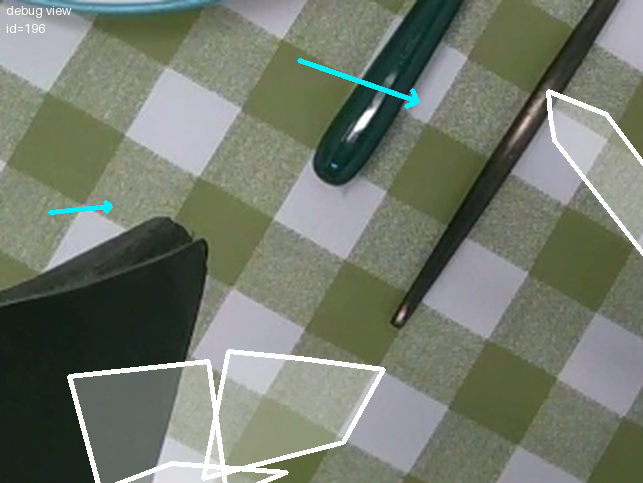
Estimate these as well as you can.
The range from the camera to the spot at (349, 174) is 24.8 cm.
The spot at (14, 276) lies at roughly 26.7 cm from the camera.
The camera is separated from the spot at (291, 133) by 25.7 cm.
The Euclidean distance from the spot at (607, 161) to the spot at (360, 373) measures 9.9 cm.
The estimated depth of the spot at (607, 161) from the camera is 25.2 cm.
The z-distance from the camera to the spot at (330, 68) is 25.3 cm.
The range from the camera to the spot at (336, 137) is 24.6 cm.
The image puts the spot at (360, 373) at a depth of 26.5 cm.
